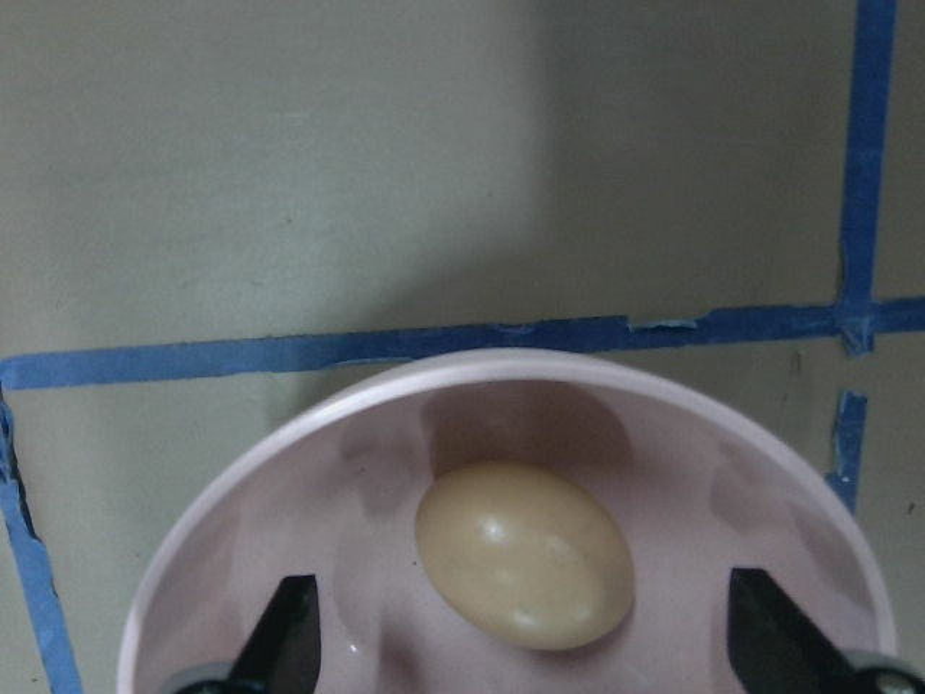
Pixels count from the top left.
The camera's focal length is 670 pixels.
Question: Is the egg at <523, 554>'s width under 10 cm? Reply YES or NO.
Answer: YES

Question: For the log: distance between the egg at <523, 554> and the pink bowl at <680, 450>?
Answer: roughly 4.8 cm

